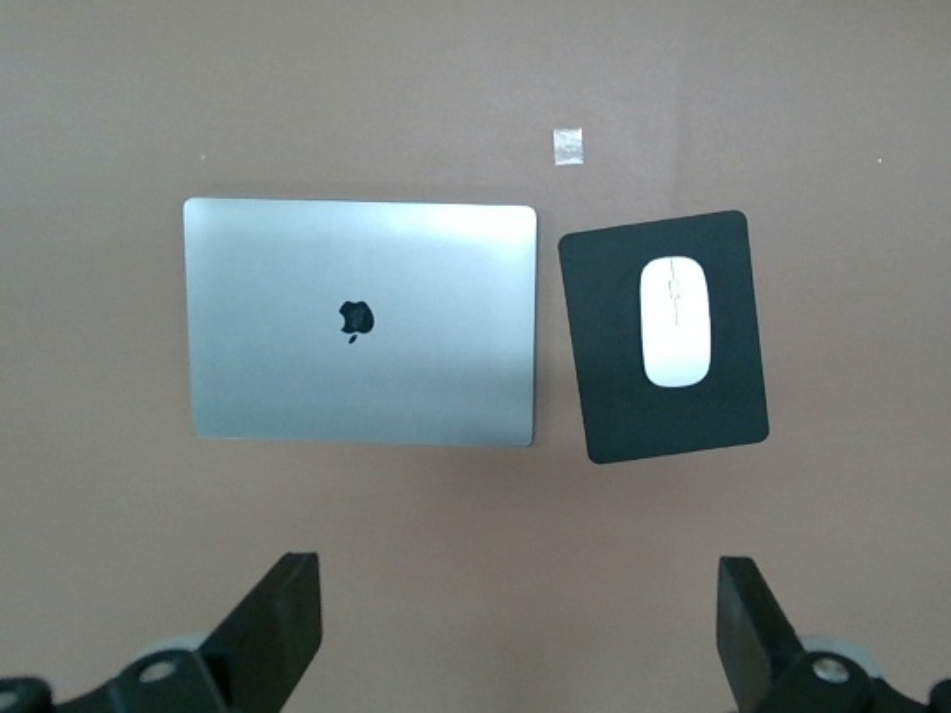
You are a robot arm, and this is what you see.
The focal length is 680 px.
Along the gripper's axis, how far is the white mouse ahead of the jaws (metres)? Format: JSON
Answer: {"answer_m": 0.427}
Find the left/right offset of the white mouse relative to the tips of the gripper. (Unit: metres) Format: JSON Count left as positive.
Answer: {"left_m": -0.103}
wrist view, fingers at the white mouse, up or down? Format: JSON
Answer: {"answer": "up"}
